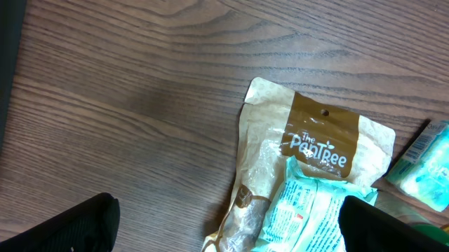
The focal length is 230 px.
**Question:** What is the position of the soft teal-and-white Kleenex tissue pack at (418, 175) expressed in the camera frame? Axes: x right, y down, z forward. Answer in inches.
**Answer:** (7.1, 1.8, 8.3)

